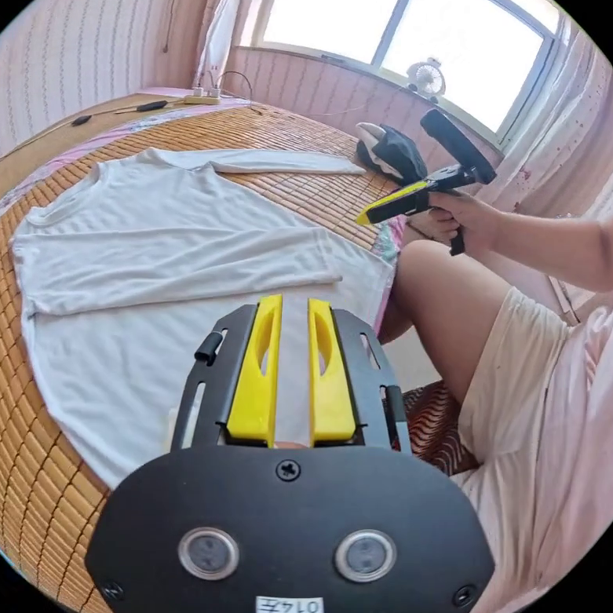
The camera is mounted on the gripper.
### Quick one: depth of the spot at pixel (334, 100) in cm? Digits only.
119.9

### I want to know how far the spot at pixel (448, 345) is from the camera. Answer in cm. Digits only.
34.8

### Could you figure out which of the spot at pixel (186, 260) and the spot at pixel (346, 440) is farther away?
spot at pixel (186, 260)

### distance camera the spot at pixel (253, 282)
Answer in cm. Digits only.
30.6

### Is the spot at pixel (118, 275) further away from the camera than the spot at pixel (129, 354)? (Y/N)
Y

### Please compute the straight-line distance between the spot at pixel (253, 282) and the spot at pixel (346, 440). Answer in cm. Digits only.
26.9

